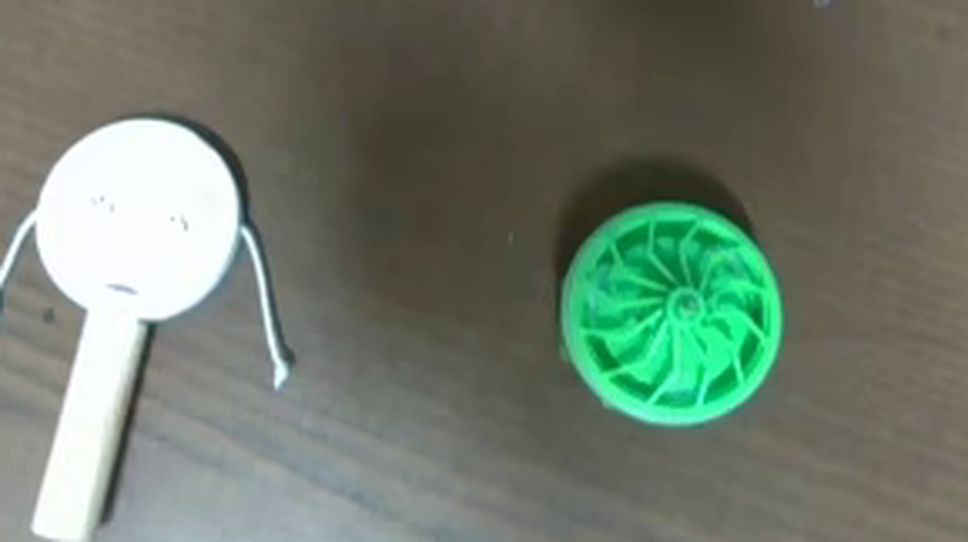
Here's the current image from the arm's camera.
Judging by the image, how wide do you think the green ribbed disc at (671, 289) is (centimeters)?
approx. 5.2cm

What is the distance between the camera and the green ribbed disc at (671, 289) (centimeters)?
approx. 25.3cm

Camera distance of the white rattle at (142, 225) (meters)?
approx. 0.271m

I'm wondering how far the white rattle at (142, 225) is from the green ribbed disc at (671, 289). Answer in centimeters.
approx. 13.0cm

